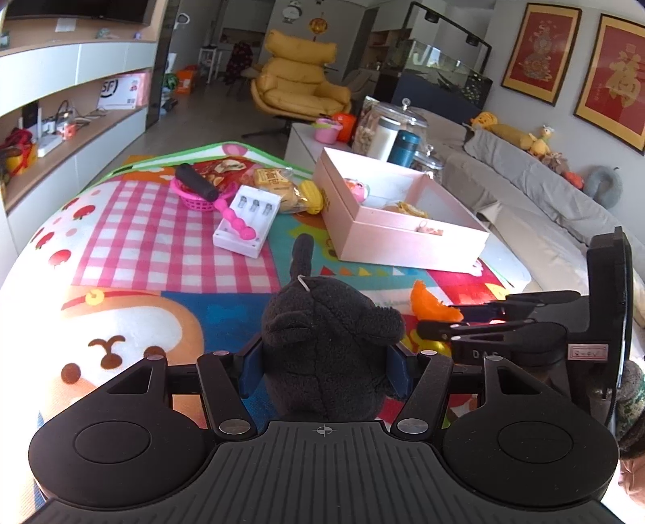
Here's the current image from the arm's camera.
Operator: Distance of the spot at pixel (71,189) relative to the spot at pixel (412,325), in metres?
Robot: They're about 1.524 m apart.
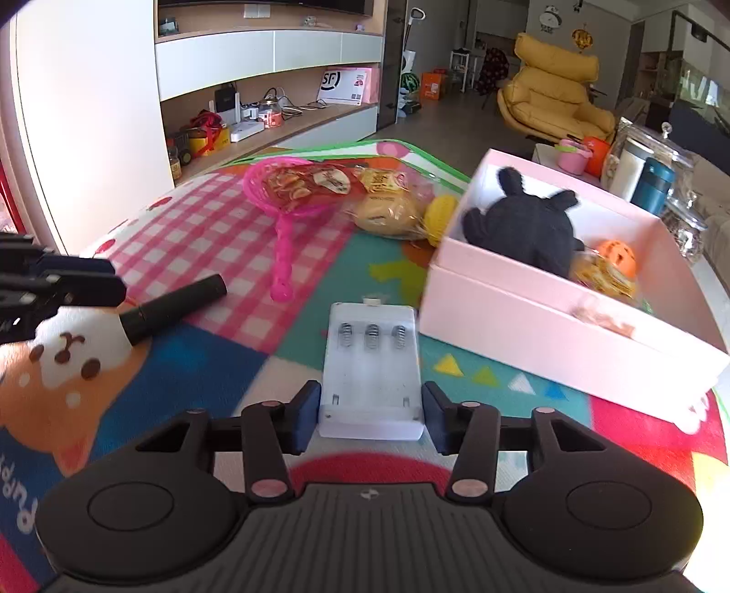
Operator: Distance of the spot at pixel (591,166) relative to the spot at pixel (545,65), in metres?
Robot: They're about 1.580 m apart.
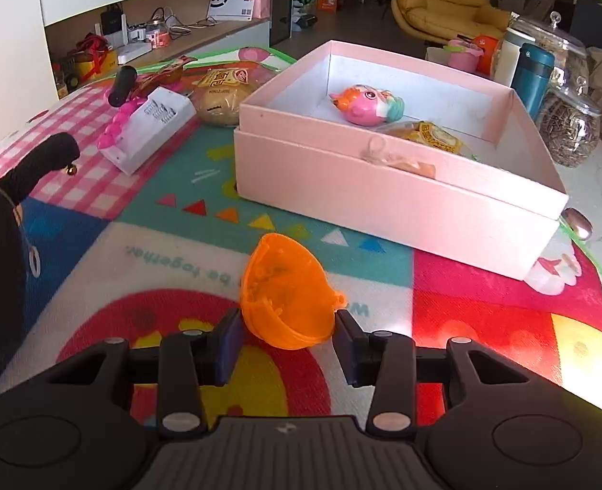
Operator: Distance of the spot at pixel (518,220) relative to the spot at pixel (566,198), in metres?
Robot: They're about 0.032 m apart.
